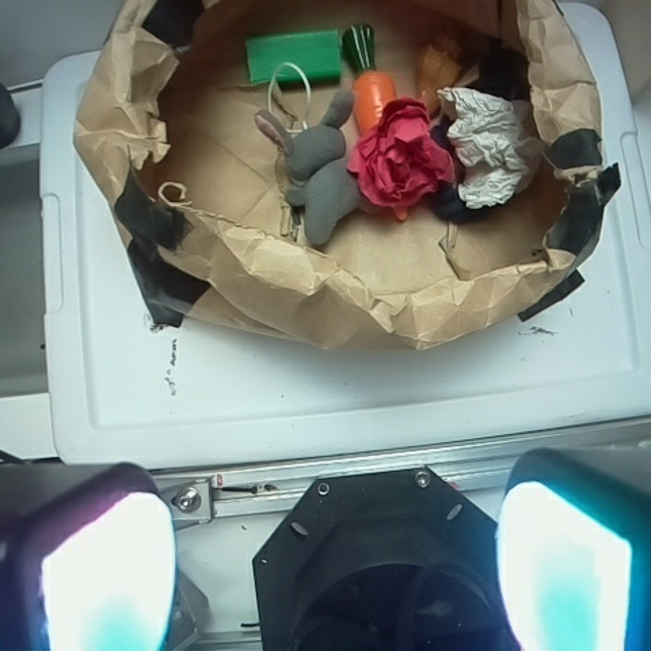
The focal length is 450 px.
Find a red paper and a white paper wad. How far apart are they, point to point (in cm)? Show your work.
Red paper: at (400, 158), depth: about 24.1 cm
White paper wad: at (488, 136), depth: about 25.5 cm
Offset across the image: about 5.8 cm
Depth offset = 25.5 - 24.1 = 1.4 cm
Distance = sqrt(offset across the image^2 + depth offset^2) = sqrt(5.8^2 + 1.4^2) = 6.0 cm
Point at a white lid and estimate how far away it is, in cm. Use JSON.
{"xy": [315, 392], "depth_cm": 28.6}
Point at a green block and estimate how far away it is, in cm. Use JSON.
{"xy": [293, 56], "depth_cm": 29.0}
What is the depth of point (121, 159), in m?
0.20
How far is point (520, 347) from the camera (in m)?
0.28
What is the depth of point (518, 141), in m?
0.25
